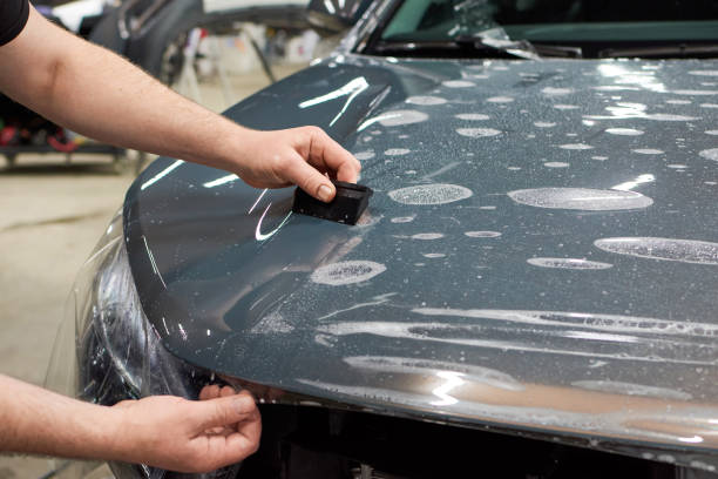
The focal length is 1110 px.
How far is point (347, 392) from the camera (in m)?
1.019
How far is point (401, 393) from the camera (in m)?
1.007
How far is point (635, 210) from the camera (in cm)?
117.6
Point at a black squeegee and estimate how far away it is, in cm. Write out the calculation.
Location: (338, 206)
Edge pixels: (292, 207), (367, 200)
Size in the image = √((367 - 292)² + (207 - 200)²) = 75 px
Physical size ≈ 8.5 cm
Distance = focal length · physical size / size in the image = 1110 · 8.5 / 75 = 125.8 cm
